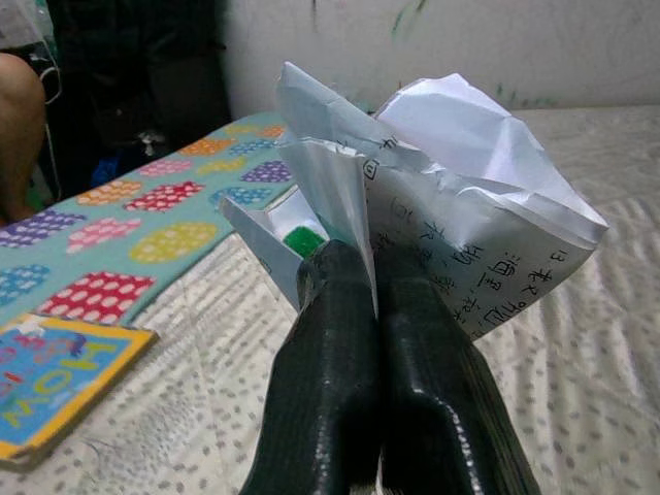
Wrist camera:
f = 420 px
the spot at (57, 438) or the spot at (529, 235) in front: spot at (529, 235)
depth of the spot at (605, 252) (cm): 48.7
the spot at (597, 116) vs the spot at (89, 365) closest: spot at (89, 365)
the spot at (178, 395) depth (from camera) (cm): 36.4
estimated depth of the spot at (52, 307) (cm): 51.8
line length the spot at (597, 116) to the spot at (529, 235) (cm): 116.2
